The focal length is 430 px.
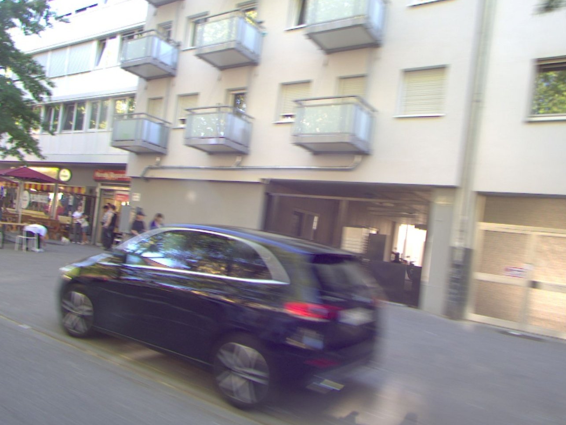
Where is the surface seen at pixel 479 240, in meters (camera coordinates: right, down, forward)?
(4.68, 0.65, 10.15)

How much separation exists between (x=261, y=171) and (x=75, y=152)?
11.0 m

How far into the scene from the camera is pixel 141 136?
49.9 ft

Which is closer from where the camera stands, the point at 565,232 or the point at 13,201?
the point at 565,232

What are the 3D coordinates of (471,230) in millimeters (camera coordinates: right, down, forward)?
(4453, 413, 10097)

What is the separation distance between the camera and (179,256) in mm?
4525

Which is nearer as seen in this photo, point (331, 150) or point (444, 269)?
point (444, 269)

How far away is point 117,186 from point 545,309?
17.1 m

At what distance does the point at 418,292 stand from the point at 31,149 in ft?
43.2

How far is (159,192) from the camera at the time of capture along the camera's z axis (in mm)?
16589

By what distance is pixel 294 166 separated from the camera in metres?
12.8

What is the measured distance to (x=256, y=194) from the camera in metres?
13.8

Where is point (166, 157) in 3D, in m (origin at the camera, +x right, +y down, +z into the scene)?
(-4.25, -1.91, 16.18)

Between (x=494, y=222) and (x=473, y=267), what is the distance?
1.12 m

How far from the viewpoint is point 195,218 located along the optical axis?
15292 mm

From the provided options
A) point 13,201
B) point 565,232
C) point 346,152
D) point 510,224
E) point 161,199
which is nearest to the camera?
point 565,232

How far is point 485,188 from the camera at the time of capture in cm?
989

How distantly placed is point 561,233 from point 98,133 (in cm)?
1762

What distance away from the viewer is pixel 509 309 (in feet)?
31.3

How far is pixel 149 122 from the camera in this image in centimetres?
1540

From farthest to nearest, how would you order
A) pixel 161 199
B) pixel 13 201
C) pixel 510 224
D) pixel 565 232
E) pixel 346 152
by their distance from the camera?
pixel 13 201
pixel 161 199
pixel 346 152
pixel 510 224
pixel 565 232

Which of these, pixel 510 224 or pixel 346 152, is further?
pixel 346 152

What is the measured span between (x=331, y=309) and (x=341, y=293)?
17cm
